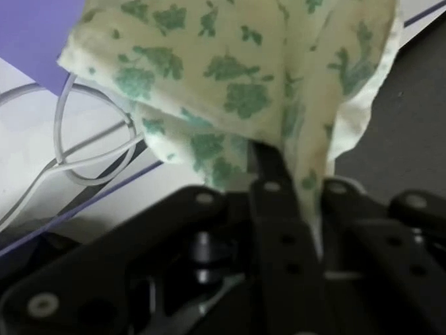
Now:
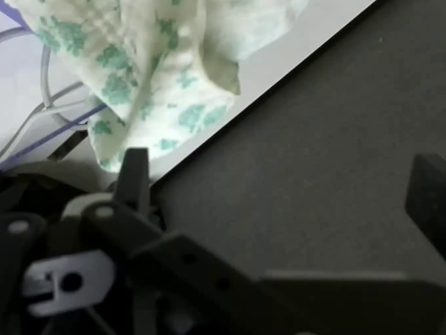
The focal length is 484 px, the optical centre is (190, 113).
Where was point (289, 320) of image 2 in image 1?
on the gripper
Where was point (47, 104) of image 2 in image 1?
[59, 160]
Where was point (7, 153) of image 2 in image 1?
[18, 210]
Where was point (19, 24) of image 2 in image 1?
[33, 80]
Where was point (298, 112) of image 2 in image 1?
hidden
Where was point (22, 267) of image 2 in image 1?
on the gripper
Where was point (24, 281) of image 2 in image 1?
on the gripper
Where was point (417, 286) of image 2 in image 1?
on the gripper
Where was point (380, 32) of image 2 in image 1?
[399, 86]
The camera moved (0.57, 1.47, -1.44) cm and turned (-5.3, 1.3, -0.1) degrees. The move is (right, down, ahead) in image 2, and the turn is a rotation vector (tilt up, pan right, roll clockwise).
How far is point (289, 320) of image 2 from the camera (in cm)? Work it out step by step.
In image 1: it moves with the camera, so can't triangulate
Depth ≈ 7.4 cm
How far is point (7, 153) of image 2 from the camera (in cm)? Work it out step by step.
In image 1: (18, 210)
Lens distortion: small
Corrected for the turn = (18, 210) rotated by (5.3, -1.3, 0.1) degrees = (8, 164)
Parallax in y = 164 − 153 = 11 px
Pixels from centre = 164 − 113 = 51 px
Depth = (focal length × move down − pixels from centre × move ahead) / parallax = (484 × 1.47 − 51 × (-1.44)) / 11 = (711.48 − (-73.44)) / 11 = 784.92 / 11 = 71.4 cm
